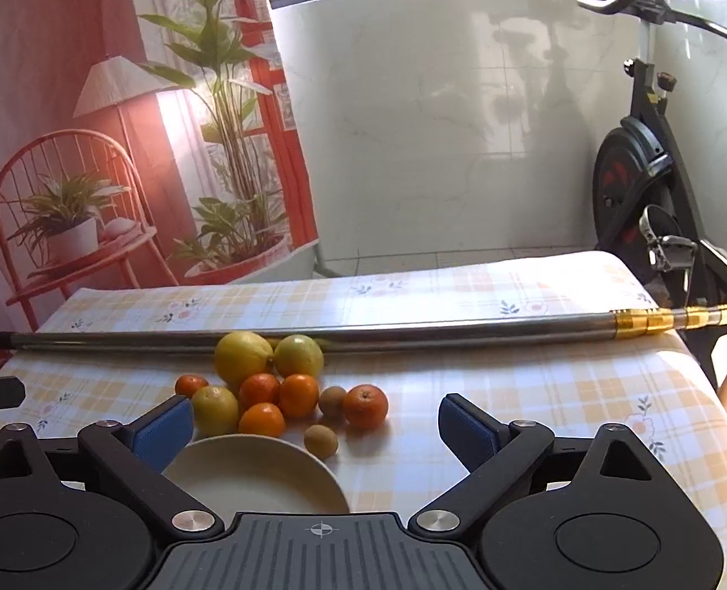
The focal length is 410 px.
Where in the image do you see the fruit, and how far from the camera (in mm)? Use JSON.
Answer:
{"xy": [286, 391], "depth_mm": 346}

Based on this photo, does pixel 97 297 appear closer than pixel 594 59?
Yes

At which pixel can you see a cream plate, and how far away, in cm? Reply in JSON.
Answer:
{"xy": [251, 475], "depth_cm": 29.6}

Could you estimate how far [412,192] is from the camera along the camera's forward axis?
142.6 centimetres

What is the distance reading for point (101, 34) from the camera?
27.49 inches

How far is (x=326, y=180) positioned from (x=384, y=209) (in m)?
0.231

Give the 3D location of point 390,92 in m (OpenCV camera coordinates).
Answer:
(0.101, -0.656, 1.241)

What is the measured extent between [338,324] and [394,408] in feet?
0.466

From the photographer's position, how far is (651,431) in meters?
0.270

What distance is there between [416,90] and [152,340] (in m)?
1.145

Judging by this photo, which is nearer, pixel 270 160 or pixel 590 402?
pixel 590 402

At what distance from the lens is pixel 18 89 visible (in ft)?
2.028

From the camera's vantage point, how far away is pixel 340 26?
1130 mm

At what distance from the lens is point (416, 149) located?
134.1cm

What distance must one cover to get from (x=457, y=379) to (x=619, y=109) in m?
1.333

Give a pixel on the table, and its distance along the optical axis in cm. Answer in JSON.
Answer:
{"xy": [586, 391], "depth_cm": 32.3}

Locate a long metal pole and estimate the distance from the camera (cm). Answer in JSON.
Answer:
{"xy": [391, 329], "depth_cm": 39.9}

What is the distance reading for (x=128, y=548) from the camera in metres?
0.044

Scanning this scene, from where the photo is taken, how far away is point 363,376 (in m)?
0.388

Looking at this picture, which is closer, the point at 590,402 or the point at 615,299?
the point at 590,402

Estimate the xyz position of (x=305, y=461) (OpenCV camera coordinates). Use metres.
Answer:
(-0.040, 0.121, 0.284)
